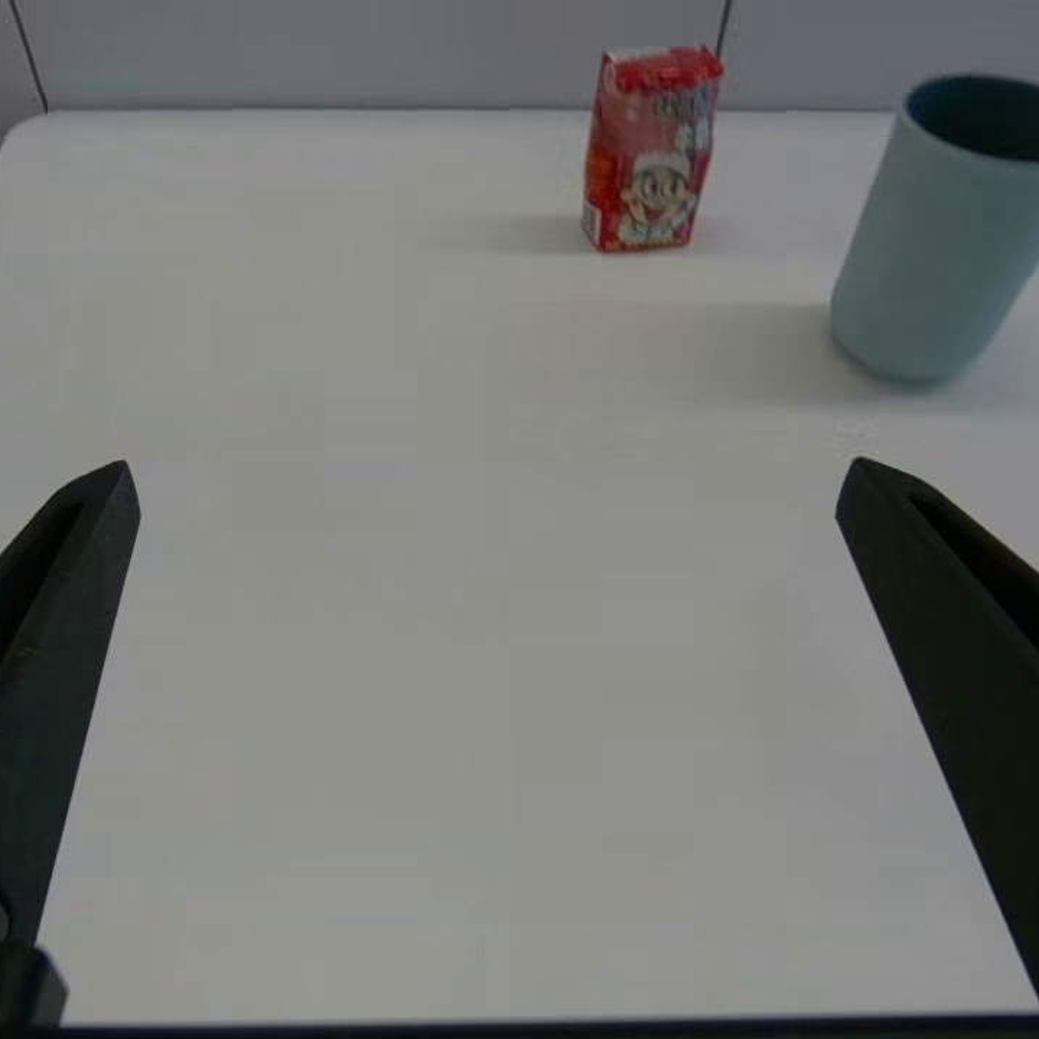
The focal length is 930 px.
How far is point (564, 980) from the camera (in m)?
0.246
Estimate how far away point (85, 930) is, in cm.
25.6
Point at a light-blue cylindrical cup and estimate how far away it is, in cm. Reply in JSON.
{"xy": [990, 199], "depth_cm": 32.4}
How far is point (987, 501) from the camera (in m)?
0.355
